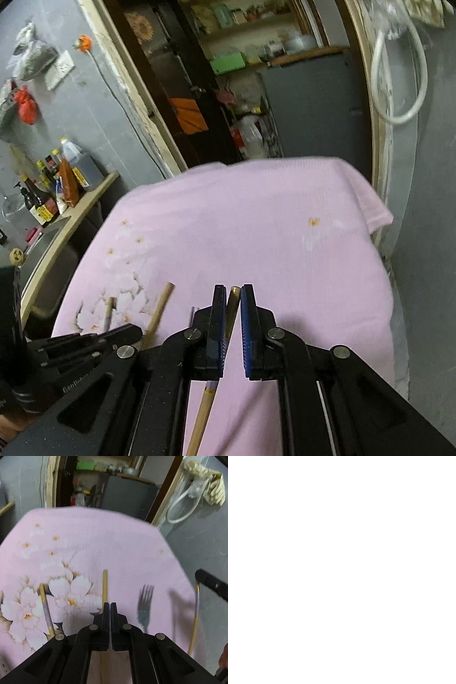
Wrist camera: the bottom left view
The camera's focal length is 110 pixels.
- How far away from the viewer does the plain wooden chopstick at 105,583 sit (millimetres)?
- around 172 mm
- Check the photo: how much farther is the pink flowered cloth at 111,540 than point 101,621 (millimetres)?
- around 155 mm
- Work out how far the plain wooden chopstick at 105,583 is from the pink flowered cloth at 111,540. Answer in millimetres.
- around 115 mm
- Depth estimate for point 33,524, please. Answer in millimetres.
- around 196 mm
